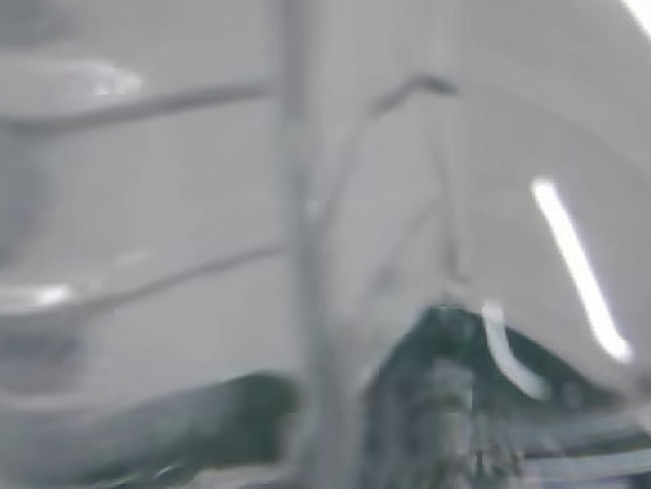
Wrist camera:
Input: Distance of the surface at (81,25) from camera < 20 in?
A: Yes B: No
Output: A
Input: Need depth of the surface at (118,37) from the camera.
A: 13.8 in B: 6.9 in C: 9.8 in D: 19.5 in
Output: A
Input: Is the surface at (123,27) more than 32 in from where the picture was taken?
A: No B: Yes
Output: A
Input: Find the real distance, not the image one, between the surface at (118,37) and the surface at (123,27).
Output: 0.2 in
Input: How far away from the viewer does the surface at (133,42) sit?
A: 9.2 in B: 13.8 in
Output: B
